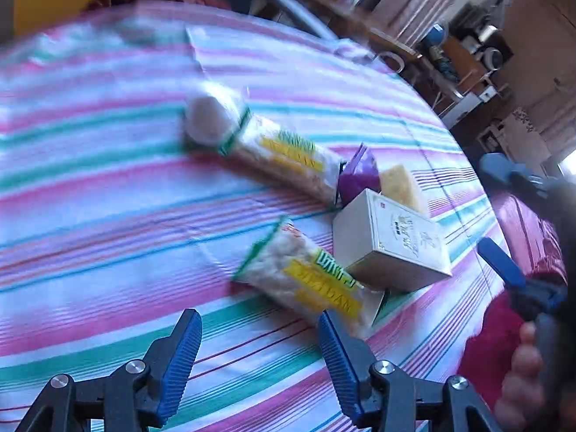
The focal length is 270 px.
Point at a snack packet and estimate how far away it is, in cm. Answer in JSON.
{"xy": [286, 266], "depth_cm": 16.5}
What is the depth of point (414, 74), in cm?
122.8
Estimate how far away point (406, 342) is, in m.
0.201
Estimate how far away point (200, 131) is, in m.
0.194
